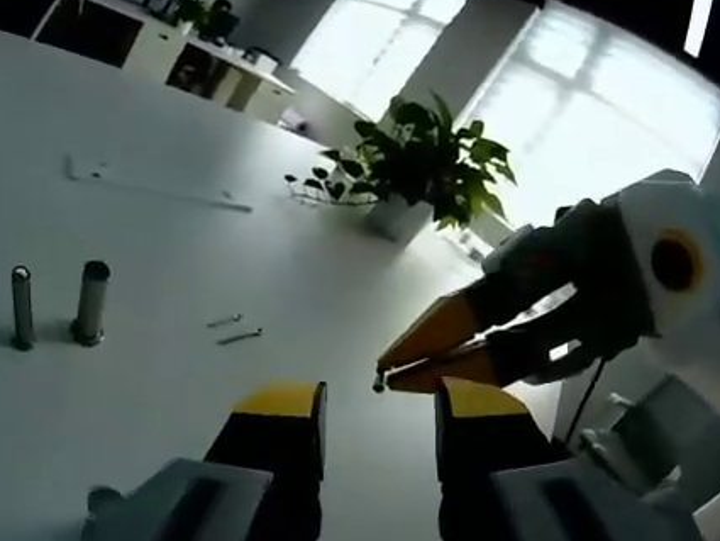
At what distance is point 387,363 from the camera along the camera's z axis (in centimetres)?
15.2

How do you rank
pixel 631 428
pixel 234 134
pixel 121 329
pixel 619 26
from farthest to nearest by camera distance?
pixel 619 26
pixel 631 428
pixel 234 134
pixel 121 329

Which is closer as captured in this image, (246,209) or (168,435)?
(168,435)

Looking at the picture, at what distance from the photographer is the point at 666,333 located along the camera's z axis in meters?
0.12

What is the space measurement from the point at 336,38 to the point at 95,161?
4031 mm

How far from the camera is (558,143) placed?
83.72 inches

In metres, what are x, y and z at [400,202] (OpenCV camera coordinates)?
(0.096, -0.159, 0.830)

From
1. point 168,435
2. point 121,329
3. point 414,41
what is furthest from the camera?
point 414,41

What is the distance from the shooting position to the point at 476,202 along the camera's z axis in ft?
2.88

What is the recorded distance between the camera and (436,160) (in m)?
0.78

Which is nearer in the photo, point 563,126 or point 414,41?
point 563,126

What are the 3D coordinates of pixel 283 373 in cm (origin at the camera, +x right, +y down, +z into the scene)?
(-7.0, 9.6, 31.8)

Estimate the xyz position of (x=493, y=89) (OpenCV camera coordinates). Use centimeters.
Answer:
(104.4, -138.9, 239.4)

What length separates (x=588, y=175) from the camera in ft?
6.58

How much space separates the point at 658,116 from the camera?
1657mm

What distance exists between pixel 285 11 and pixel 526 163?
407.5cm

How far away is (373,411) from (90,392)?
0.849 feet

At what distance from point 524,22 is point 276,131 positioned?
7.910 feet

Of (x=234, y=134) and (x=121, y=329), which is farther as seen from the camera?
(x=234, y=134)

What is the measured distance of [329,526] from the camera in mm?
209

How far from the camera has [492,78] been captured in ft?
7.79

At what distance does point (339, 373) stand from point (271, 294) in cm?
12.0

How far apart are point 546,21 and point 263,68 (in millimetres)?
2912
